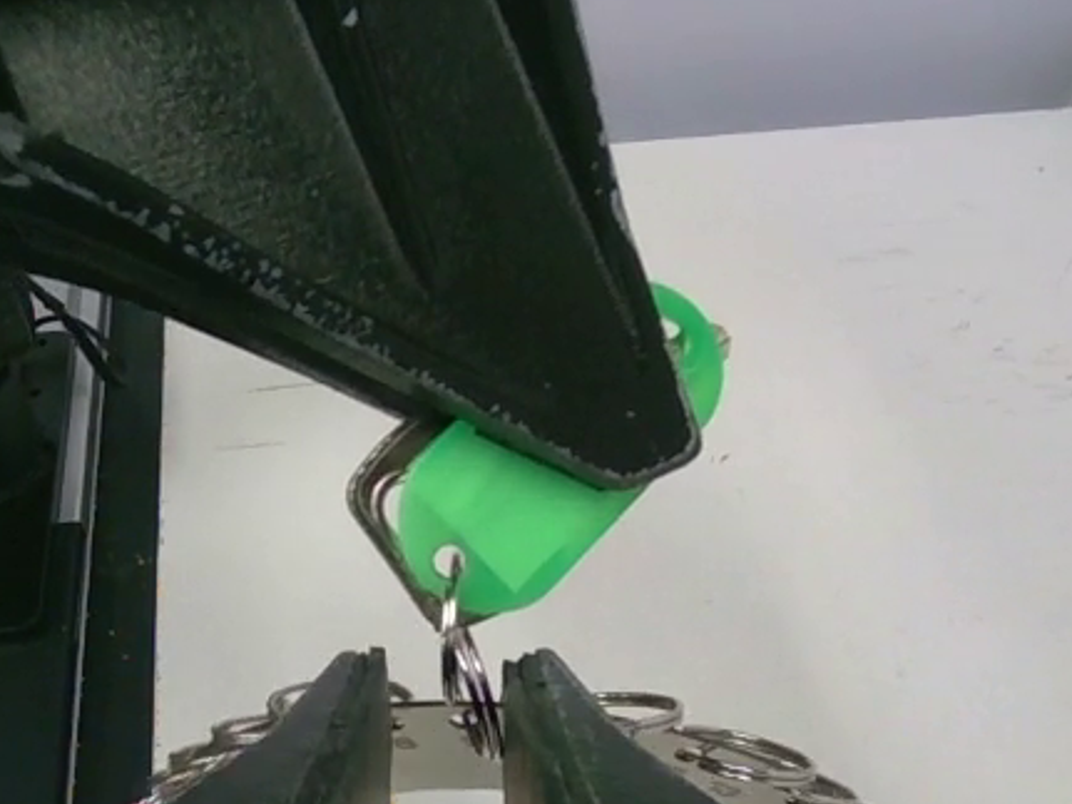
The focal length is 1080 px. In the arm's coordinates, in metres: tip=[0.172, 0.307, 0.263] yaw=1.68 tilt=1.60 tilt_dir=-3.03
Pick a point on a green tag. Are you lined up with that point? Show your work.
Green tag: pixel (488, 501)
Going straight down, the gripper lands at: (448, 675)
Error right in the picture: about 0.006 m
Error up in the picture: about 0.004 m
Picture right, in the arm's axes = (cos(yaw), sin(yaw)) = (cos(1.68), sin(1.68)) = (-0.109, 0.994)
Picture up, in the arm's axes = (-sin(yaw), cos(yaw)) = (-0.994, -0.109)
Move = error right * picture right + error up * picture up = 0.006 * (-0.109, 0.994) + 0.004 * (-0.994, -0.109) = (-0.005, 0.006) m
Target = tip + move = (0.172, 0.307) + (-0.005, 0.006) = (0.167, 0.313) m
Distance to move = sqrt((-0.005)^2 + 0.006^2) = 0.008 m
Lined up (within 0.02 m)? 0.008 < 0.02, so yes
